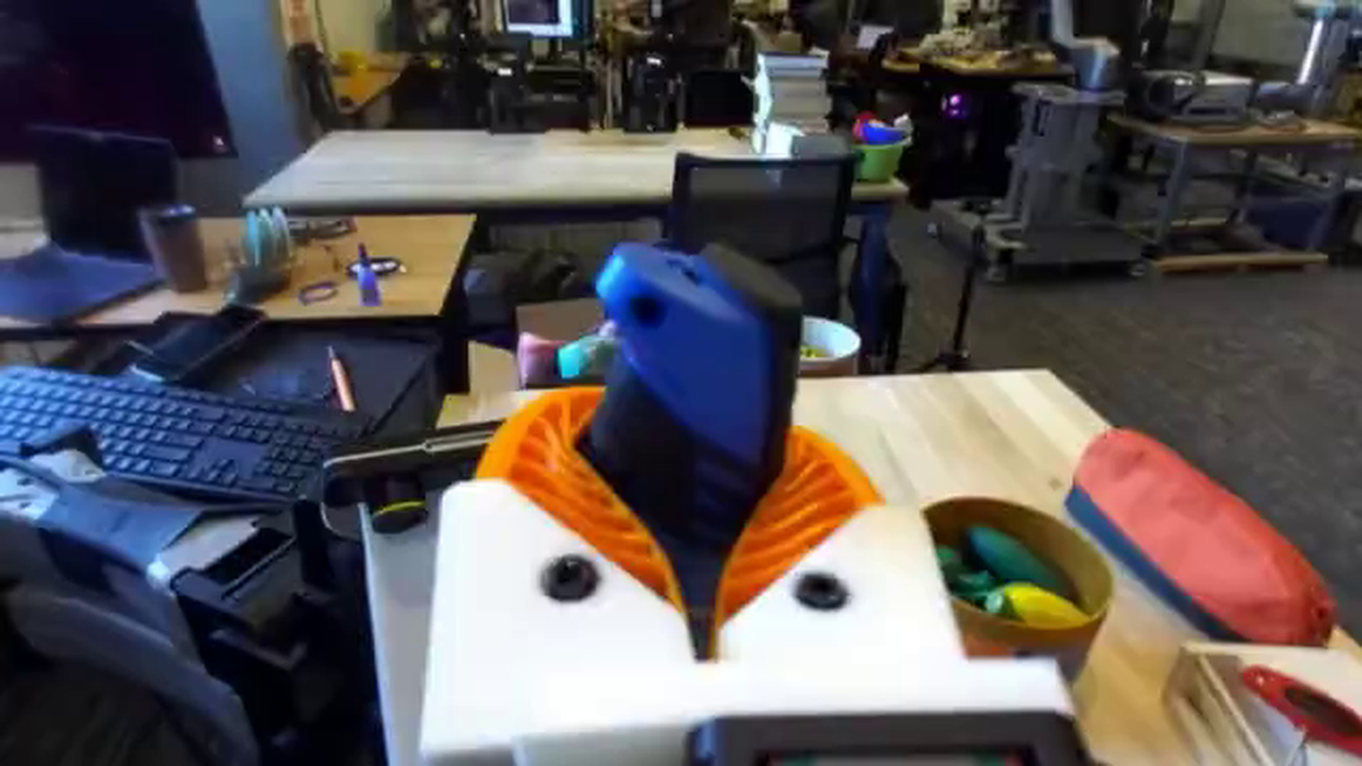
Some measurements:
Q1. How wide is the red zip pouch, so I know how far to open the claw?
A1. 10.1cm.

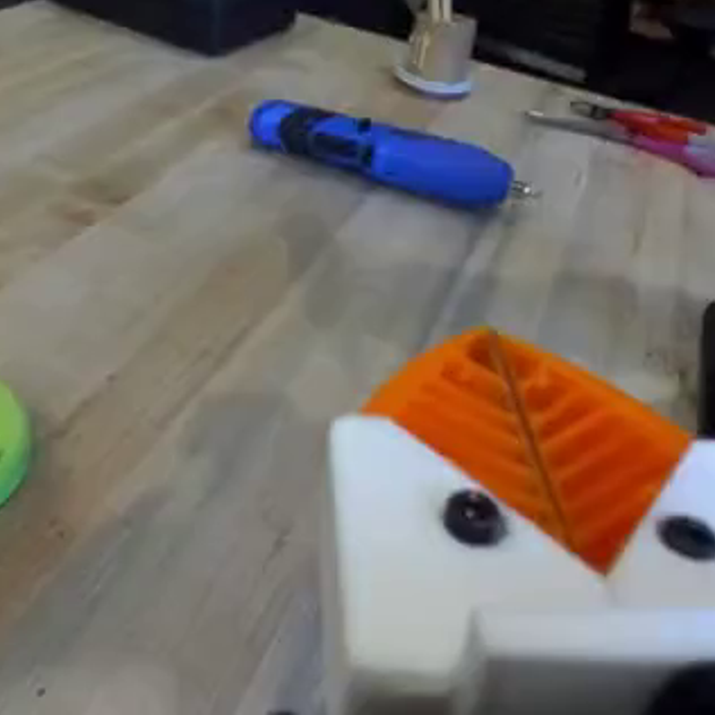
Q2. How wide is the blue-handled screwdriver, so I know how far to open the claw?
A2. 4.4cm.

